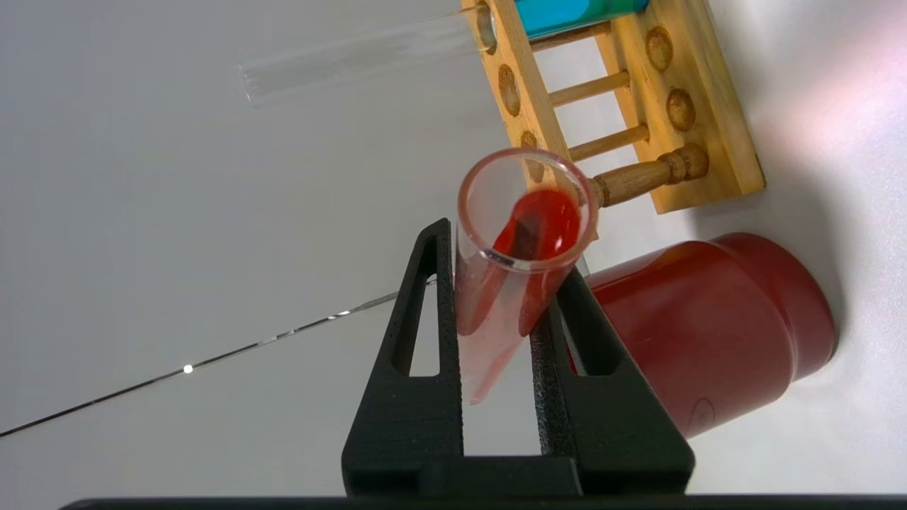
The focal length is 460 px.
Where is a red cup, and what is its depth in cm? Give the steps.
Pixel: (708, 326)
Opposite edges: (678, 243), (773, 401)
Size in the image = √((773 - 678)² + (401 - 243)²) = 184 px
True size ≈ 7.4 cm
Depth = focal length × true size / size in the image = 460 × 7.4 / 184 = 18.5 cm
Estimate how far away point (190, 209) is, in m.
0.372
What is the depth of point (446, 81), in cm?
40.4
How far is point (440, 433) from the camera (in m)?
0.073
